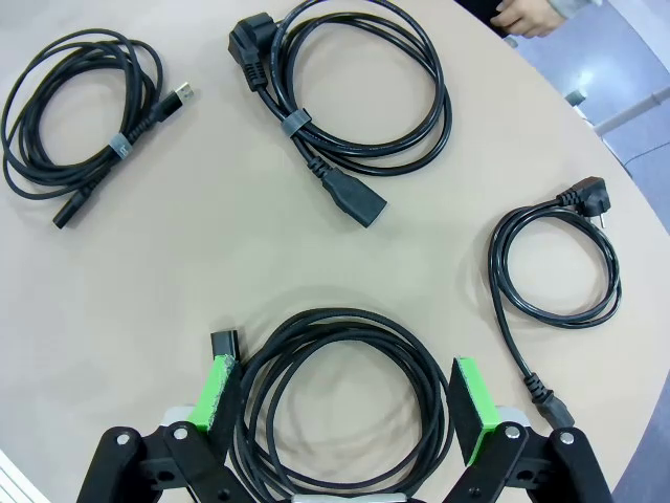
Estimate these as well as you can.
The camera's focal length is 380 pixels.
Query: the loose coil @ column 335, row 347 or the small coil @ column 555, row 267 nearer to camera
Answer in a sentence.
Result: That's the loose coil.
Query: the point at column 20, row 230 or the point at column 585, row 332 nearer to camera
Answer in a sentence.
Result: That's the point at column 20, row 230.
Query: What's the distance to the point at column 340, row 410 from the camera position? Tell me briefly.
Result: About 0.251 m.
